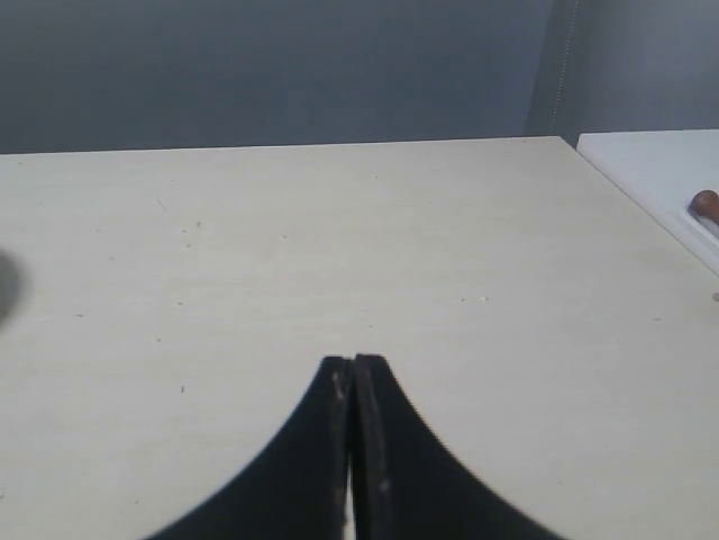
The depth at point <208, 236> is 498 mm.
From where the picture was taken, point <334, 398> is about 95 mm away.
When point <87, 334> and point <163, 83> are compared by camera distance, the farther is point <163, 83>.
Between point <89, 351> and point <617, 205>, the nearer to the camera turns out to be point <89, 351>.
The estimated depth of point <713, 434> from the camera is 340 mm.
The distance of point <617, 205> from point <87, 334> is about 503 mm.
The distance from point <89, 351> to point <163, 83> is 585 mm.
